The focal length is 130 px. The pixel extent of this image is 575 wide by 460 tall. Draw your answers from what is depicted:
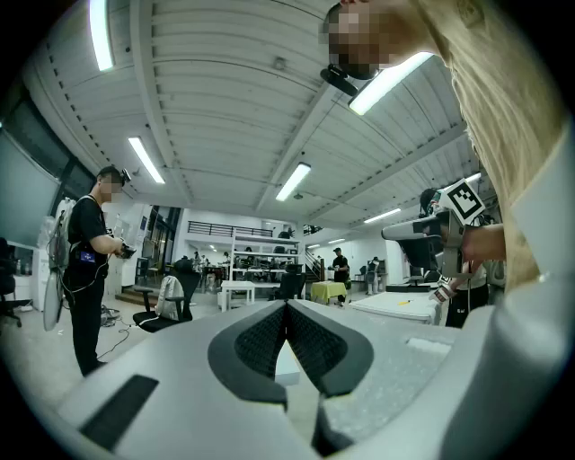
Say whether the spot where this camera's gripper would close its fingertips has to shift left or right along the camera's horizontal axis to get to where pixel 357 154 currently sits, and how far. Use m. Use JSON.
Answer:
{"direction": "right", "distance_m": 1.156}

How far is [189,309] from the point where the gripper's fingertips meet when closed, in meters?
1.868

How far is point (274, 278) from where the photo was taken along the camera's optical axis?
3881mm

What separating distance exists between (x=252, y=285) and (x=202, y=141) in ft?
8.233

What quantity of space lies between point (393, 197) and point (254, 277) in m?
4.630

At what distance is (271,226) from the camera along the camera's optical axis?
577.2cm

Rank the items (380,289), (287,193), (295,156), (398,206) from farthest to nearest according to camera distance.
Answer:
1. (380,289)
2. (398,206)
3. (287,193)
4. (295,156)

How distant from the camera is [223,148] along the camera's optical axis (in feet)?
6.024

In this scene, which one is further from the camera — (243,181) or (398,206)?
(398,206)

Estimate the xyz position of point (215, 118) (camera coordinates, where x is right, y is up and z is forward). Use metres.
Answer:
(-0.941, 1.441, 1.319)

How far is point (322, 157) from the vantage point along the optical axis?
2113 mm

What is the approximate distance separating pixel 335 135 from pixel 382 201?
9.435 ft

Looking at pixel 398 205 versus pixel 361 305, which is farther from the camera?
pixel 398 205

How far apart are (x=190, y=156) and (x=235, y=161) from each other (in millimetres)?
828

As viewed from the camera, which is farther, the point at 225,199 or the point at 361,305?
the point at 225,199

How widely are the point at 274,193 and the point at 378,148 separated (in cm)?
234.3

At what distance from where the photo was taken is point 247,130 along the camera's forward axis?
5.194 ft

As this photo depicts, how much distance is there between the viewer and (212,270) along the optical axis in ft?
15.159

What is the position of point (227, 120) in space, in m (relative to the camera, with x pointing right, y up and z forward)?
(-0.787, 1.420, 1.389)

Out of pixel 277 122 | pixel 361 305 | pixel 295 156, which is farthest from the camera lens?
pixel 295 156

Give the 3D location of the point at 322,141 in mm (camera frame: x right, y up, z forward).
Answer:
(501, 1329, 1787)

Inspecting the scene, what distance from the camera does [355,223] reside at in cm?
499.1

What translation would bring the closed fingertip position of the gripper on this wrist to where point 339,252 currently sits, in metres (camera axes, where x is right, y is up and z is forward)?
(1.569, -0.658, 3.941)

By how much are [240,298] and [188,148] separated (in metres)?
3.448

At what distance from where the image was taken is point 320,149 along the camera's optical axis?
1.940 m

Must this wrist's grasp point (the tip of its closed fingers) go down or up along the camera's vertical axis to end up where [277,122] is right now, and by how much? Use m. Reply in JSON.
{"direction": "up", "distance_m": 1.459}

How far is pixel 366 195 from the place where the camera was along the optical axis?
3.241m
